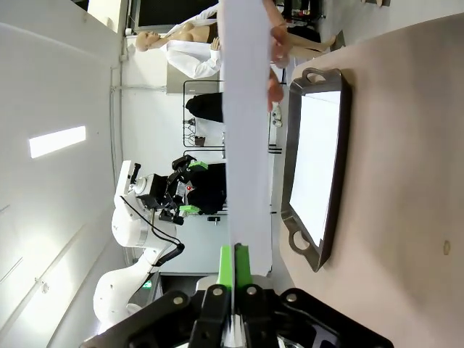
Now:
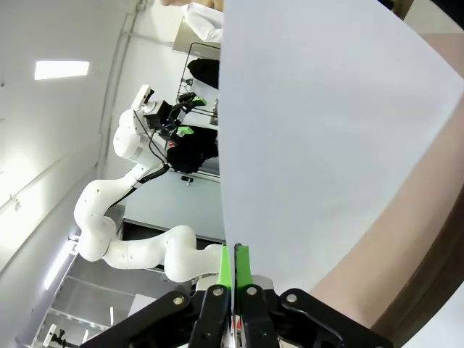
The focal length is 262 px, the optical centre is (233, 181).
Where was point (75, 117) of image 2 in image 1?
[85, 184]
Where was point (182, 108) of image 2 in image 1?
[179, 178]
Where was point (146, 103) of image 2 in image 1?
[133, 182]
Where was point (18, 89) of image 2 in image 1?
[17, 171]
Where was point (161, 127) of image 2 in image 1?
[160, 207]
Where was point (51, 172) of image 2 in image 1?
[74, 244]
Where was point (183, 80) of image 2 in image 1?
[185, 122]
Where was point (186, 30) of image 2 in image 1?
[174, 70]
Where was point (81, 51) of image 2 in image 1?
[74, 117]
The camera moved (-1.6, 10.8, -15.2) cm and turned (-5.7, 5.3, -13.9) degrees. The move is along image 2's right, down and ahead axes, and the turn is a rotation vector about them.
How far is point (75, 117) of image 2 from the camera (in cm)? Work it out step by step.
In image 1: (85, 184)
Lens distortion: too large to triangulate
Depth by eye ≈ 295.7 cm
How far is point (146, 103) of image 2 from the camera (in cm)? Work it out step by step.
In image 1: (133, 182)
Lens distortion: too large to triangulate
Depth by eye ≈ 67.0 cm
